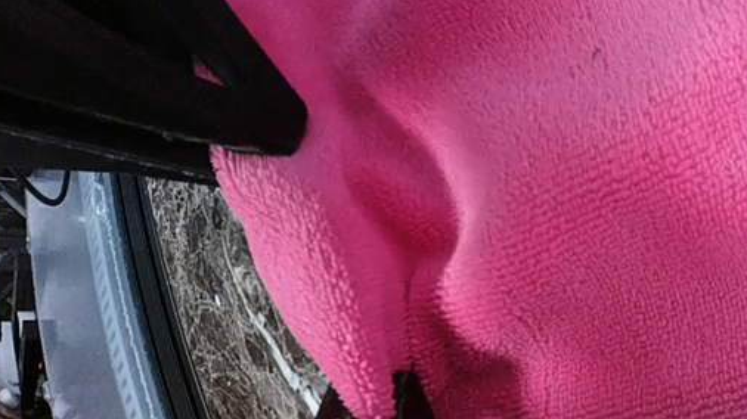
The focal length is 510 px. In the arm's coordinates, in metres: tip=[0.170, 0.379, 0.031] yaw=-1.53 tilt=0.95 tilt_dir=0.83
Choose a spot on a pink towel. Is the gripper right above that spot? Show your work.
Pink towel: pixel (567, 195)
Where the gripper would land: (414, 380)
Error right in the image ≈ 0.039 m
Error up in the image ≈ 0.039 m
Image right, in the arm's axes = (cos(yaw), sin(yaw)) = (cos(-1.53), sin(-1.53)) = (0.041, -0.999)
Image up, in the arm's axes = (-sin(yaw), cos(yaw)) = (0.999, 0.041)
Move = error right × image right + error up × image up = 0.039 × (0.041, -0.999) + 0.039 × (0.999, 0.041) = (0.041, -0.037) m
Target = tip + move = (0.170, 0.379) + (0.041, -0.037) = (0.211, 0.342) m
Distance to move = √(0.041² + (-0.037)²) = 0.055 m
Lined up (within 0.02 m)? 0.055 ≥ 0.02, so no
